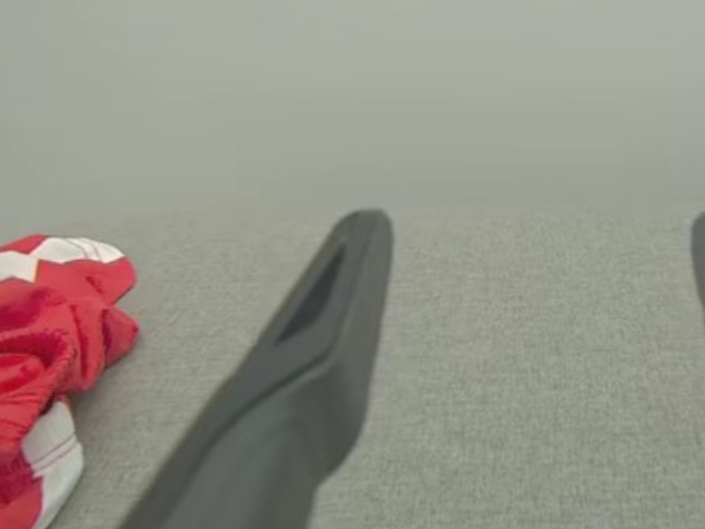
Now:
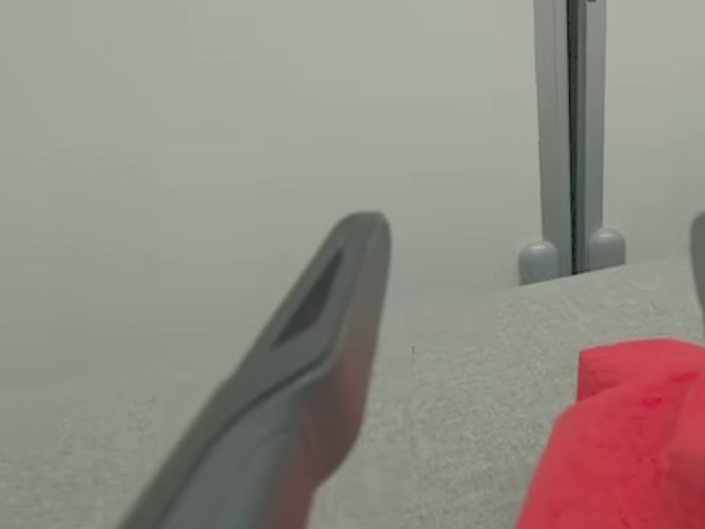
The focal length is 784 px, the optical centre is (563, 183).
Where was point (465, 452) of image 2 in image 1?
out of view
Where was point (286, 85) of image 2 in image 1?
[601, 4]
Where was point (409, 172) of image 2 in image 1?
[692, 99]
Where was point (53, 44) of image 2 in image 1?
out of view
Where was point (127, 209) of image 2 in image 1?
[453, 94]
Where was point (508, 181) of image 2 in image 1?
out of view
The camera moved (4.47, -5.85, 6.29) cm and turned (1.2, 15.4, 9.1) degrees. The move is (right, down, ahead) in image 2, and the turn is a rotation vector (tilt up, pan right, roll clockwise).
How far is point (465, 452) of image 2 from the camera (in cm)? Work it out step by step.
In image 1: out of view, so can't triangulate
Estimated depth ≈ 32.6 cm
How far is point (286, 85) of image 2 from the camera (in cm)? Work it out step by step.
In image 1: (601, 4)
Lens distortion: small
Corrected for the turn = (601, 4) rotated by (-1.2, -15.4, -9.1) degrees = (360, 30)
Parallax in x = 360 - 286 = 74 px
Pixels from centre = 360 - 563 = -203 px
Depth = (focal length × move right - pixels from centre × move ahead) / parallax = (784 × 4.47 - (-203) × 6.29) / 74 = (3504.48 - (-1276.87)) / 74 = 4781.35 / 74 = 64.6 cm
